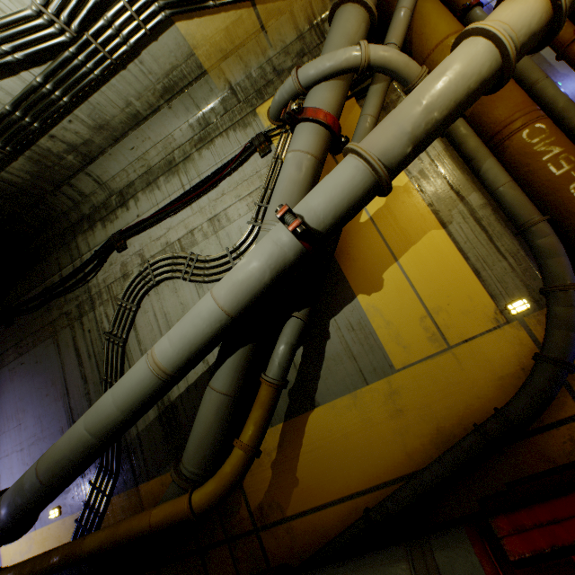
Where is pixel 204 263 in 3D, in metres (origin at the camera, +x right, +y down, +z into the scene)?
(-1.28, -0.37, 4.44)

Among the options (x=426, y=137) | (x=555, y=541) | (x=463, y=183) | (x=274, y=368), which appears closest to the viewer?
(x=555, y=541)

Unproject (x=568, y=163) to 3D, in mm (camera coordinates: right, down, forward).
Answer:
(2934, -1291, 3004)

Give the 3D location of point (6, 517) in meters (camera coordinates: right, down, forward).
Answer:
(-3.33, 2.72, 3.41)

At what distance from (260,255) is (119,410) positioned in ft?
7.55

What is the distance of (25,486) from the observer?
3.37 metres

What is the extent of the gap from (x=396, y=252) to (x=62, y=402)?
5.99 meters

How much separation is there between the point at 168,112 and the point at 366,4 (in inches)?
129

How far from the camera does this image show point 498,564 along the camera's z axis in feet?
6.57

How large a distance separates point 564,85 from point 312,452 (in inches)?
226

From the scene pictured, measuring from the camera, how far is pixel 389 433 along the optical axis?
11.1 ft

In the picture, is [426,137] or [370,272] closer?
[426,137]

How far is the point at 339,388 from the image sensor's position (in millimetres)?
3619

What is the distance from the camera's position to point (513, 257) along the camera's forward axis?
325 centimetres

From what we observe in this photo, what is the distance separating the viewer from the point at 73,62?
3674 millimetres

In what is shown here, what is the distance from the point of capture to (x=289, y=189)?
3.44 meters

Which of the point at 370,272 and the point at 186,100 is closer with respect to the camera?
the point at 370,272

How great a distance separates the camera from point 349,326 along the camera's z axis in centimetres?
370

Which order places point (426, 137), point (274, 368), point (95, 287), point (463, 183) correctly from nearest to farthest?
point (426, 137) → point (274, 368) → point (463, 183) → point (95, 287)

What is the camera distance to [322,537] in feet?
11.2

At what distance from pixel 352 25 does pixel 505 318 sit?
394 centimetres

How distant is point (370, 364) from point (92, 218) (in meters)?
5.58

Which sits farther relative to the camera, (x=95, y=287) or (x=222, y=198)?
(x=95, y=287)
